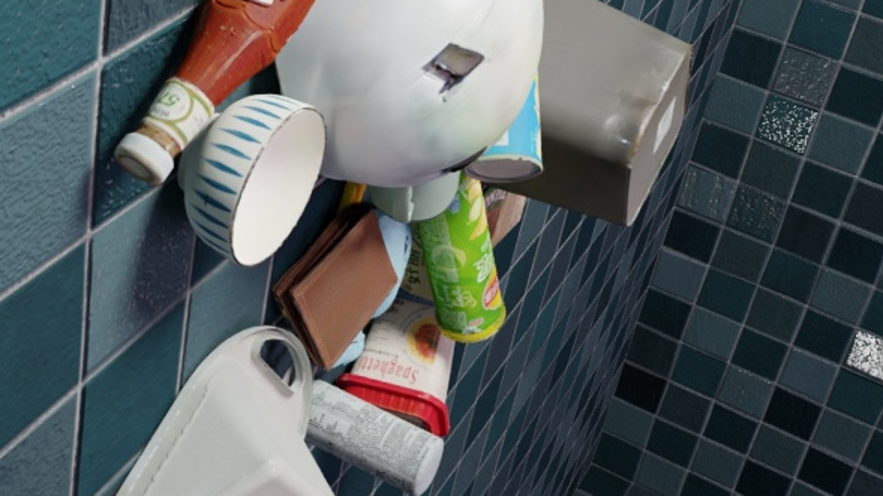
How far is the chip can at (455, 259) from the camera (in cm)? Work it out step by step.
Opposite edges: (460, 177), (492, 337)
True size across the line of sight ≈ 15.8 cm
Size in pixels = √((492 - 460)² + (337 - 177)²) = 163 px
Focal length ≈ 1380 px
Depth = focal length · true size / size in pixels = 1380 · 15.8 / 163 = 133.8 cm
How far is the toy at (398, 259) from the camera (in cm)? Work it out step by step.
Opposite edges: (390, 217), (345, 366)
True size across the line of sight ≈ 14.8 cm
Size in pixels = √((390 - 345)² + (366 - 217)²) = 156 px
Depth = focal length · true size / size in pixels = 1380 · 14.8 / 156 = 130.9 cm
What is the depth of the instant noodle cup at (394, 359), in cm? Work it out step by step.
Opposite edges: (336, 378), (448, 434)
True size across the line of sight ≈ 13.1 cm
Size in pixels = √((448 - 336)² + (434 - 378)²) = 125 px
Depth = focal length · true size / size in pixels = 1380 · 13.1 / 125 = 144.6 cm
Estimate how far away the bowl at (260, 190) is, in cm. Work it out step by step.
Opposite edges: (250, 95), (250, 266)
True size across the line of sight ≈ 11.6 cm
Size in pixels = 266 - 95 = 171 px
Depth = focal length · true size / size in pixels = 1380 · 11.6 / 171 = 93.6 cm
